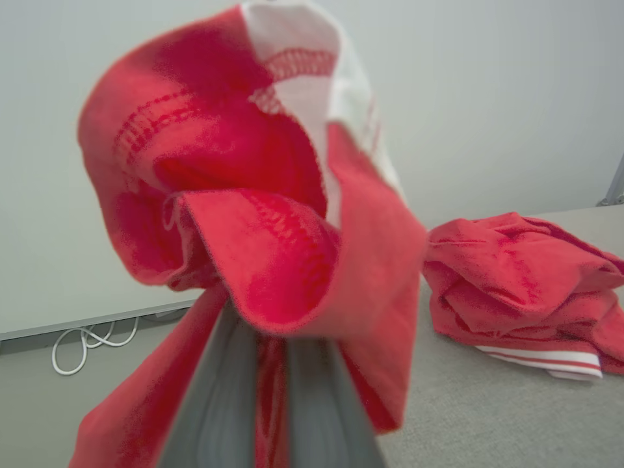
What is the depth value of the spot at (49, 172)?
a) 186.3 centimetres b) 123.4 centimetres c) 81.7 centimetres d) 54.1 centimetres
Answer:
d) 54.1 centimetres
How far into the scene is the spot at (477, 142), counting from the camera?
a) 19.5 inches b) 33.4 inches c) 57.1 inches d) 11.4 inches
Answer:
b) 33.4 inches
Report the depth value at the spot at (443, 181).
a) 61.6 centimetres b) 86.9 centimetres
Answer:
b) 86.9 centimetres
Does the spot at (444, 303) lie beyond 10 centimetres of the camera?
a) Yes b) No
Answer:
a) Yes
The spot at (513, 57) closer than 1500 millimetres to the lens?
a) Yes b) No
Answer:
a) Yes
